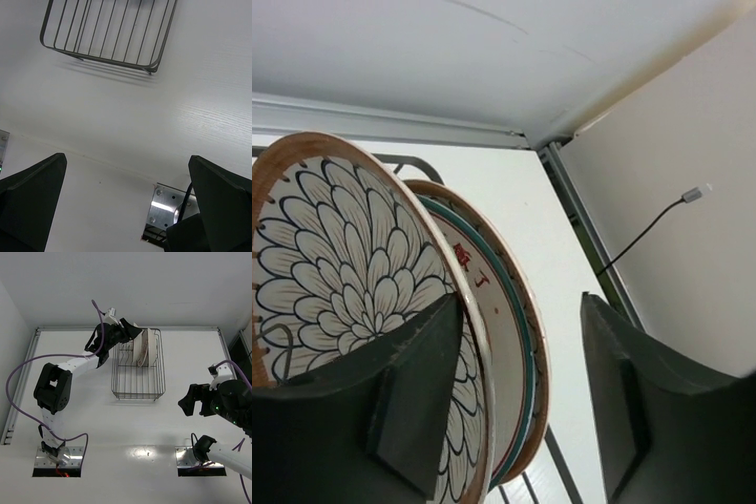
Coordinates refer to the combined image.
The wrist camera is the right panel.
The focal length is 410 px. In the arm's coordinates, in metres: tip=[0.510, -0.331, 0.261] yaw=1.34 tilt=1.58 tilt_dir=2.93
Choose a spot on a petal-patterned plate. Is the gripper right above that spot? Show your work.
Petal-patterned plate: at (334, 277)
Where the gripper would land: (273, 446)
Gap right in the picture ≈ -0.039 m, ignoring height (the point only appears right of the landing spot because of the viewpoint)
Gap up in the picture ≈ 0.046 m
Picture right, in the arm's axes = (cos(yaw), sin(yaw)) = (cos(1.34), sin(1.34)) = (0.229, 0.973)
Picture up, in the arm's axes = (-sin(yaw), cos(yaw)) = (-0.973, 0.229)
Move = gap right × picture right + gap up × picture up = -0.039 × (0.229, 0.973) + 0.046 × (-0.973, 0.229) = (-0.054, -0.027) m
New position = tip + move = (0.510, -0.331) + (-0.054, -0.027) = (0.456, -0.358) m
Distance to move = √((-0.054)² + (-0.027)²) = 0.060 m
Lined up (within 0.02 m)? 0.060 ≥ 0.02, so no
